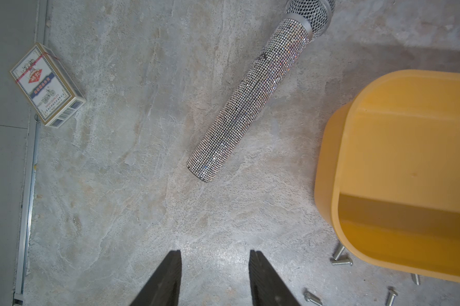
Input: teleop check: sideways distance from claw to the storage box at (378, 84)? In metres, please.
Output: right 0.139 m
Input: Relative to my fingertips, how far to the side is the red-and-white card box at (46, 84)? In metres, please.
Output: left 0.223 m
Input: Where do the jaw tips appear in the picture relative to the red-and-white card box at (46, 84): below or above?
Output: below
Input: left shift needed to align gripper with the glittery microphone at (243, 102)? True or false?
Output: false
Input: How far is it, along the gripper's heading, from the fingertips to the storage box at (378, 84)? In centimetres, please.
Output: 9.7 cm
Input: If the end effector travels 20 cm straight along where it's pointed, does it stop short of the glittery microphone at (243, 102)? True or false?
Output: false
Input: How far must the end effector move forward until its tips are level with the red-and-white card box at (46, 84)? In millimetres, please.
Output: 184 mm
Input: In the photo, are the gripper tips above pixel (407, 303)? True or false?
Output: true
